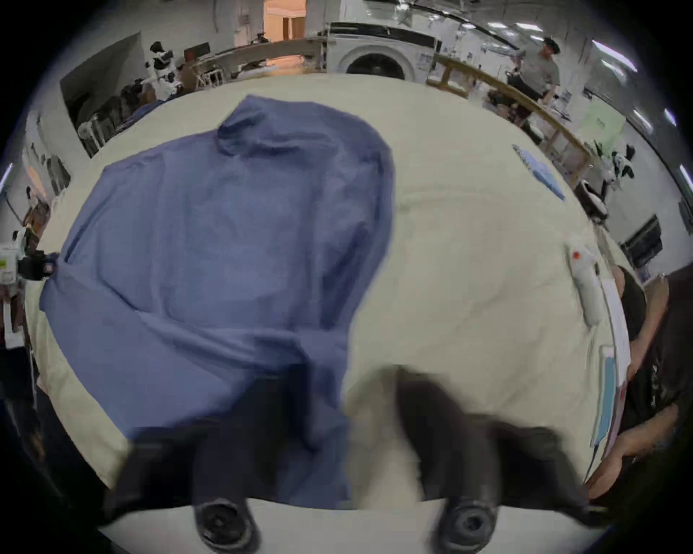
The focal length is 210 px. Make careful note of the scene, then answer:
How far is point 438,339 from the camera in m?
0.13

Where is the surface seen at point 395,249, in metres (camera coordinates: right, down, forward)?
(0.038, -0.022, 0.156)

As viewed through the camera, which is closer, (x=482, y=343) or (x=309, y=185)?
(x=482, y=343)

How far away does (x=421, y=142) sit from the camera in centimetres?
24.0

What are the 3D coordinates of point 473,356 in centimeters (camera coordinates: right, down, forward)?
(9.1, 5.7, 12.3)

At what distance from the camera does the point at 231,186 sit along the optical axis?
0.13m

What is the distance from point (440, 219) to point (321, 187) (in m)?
0.11

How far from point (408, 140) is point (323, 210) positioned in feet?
0.62

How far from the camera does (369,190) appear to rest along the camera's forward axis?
17.8 centimetres

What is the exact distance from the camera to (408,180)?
0.639 feet

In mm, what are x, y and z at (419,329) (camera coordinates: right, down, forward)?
(49, 35, 130)

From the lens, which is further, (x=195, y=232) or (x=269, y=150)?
(x=269, y=150)

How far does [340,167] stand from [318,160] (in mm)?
24

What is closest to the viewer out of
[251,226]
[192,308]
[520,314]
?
[192,308]

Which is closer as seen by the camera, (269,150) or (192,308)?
(192,308)

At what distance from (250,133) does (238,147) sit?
1.6cm

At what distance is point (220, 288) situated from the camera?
0.334 feet

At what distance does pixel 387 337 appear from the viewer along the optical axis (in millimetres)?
128

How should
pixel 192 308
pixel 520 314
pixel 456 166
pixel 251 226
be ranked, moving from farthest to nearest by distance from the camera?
pixel 456 166 > pixel 520 314 > pixel 251 226 > pixel 192 308

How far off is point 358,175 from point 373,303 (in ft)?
0.41

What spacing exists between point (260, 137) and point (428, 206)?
16.3 cm

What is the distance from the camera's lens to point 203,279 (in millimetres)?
102

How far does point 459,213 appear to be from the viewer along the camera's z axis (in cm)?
18.1
